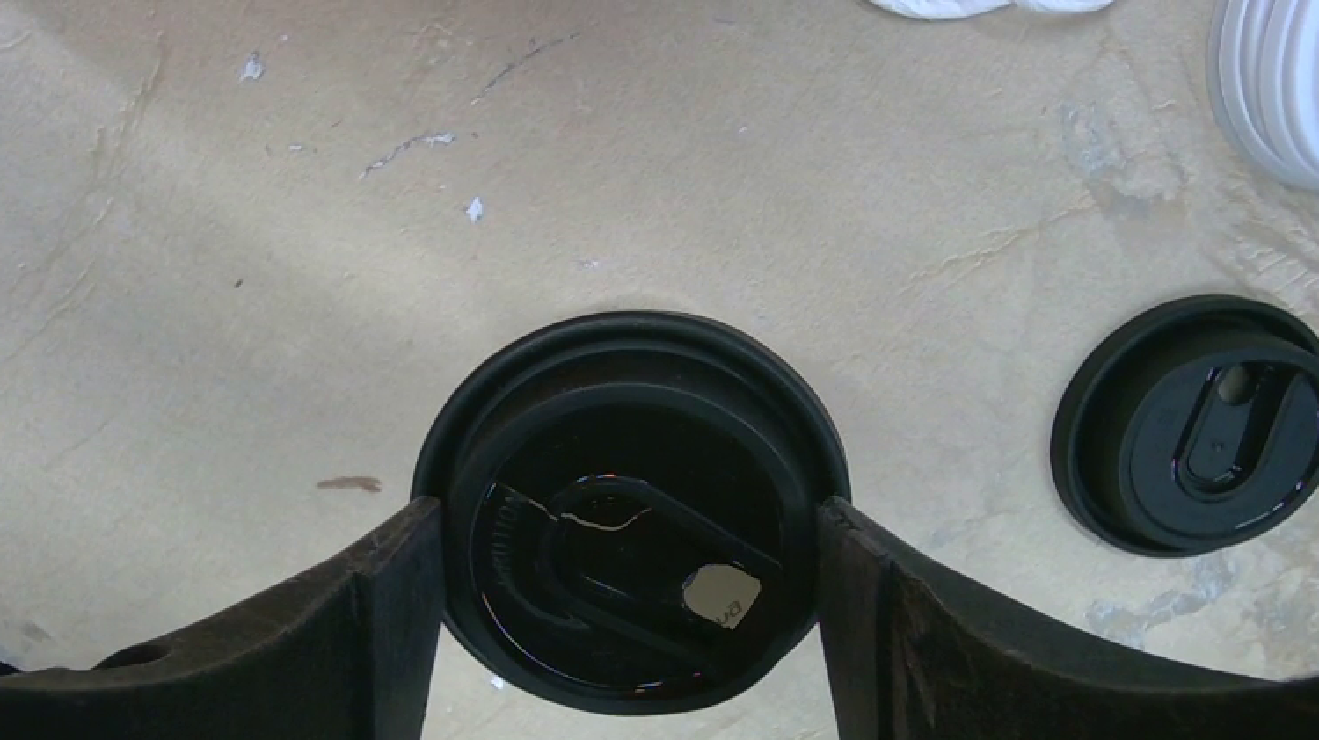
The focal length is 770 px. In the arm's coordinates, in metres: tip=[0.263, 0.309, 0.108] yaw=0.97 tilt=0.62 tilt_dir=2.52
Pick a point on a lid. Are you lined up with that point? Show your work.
Lid: at (632, 464)
Going straight down, the gripper lands at: (630, 512)
Gap right in the image ~ 0.000 m
Gap up in the image ~ 0.012 m
Image right, in the arm's axes = (cos(yaw), sin(yaw)) = (cos(0.97), sin(0.97)) = (0.565, 0.825)
Image up, in the arm's axes = (-sin(yaw), cos(yaw)) = (-0.825, 0.565)
Move = gap right * image right + gap up * image up = 0.000 * (0.565, 0.825) + 0.012 * (-0.825, 0.565) = (-0.010, 0.007) m
New position = tip + move = (0.263, 0.309) + (-0.010, 0.007) = (0.253, 0.316) m
Distance to move = sqrt((-0.010)**2 + 0.007**2) = 0.012 m
Lined up (within 0.02 m)? 0.012 < 0.02, so yes
